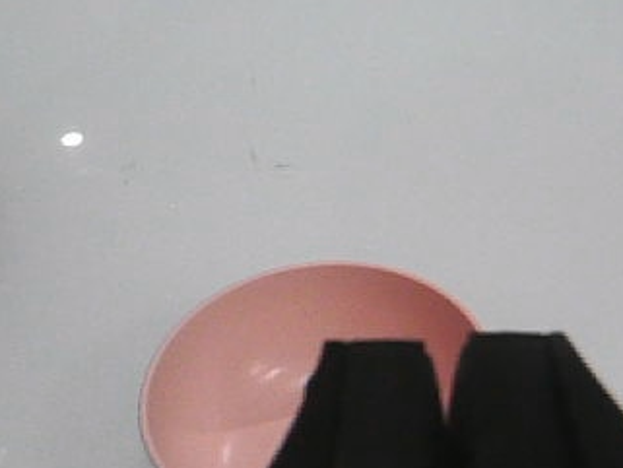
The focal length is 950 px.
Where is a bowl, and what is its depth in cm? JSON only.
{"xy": [228, 375], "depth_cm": 39.7}
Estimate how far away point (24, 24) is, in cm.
77.3
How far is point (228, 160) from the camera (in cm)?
59.6
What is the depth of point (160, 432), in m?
0.370
